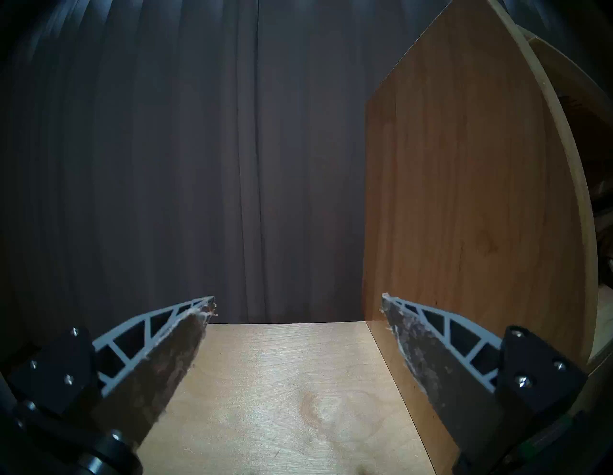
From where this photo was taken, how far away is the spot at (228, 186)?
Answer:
0.895 m
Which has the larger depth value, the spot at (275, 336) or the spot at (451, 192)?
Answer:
the spot at (275, 336)
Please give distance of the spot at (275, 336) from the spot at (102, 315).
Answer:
1.161 m
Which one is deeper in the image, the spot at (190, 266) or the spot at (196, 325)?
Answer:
the spot at (190, 266)
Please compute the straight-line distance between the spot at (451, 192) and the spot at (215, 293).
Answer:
0.979 m
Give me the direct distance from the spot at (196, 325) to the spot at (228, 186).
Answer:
0.876 m
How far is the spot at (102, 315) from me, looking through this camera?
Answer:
1.004 m
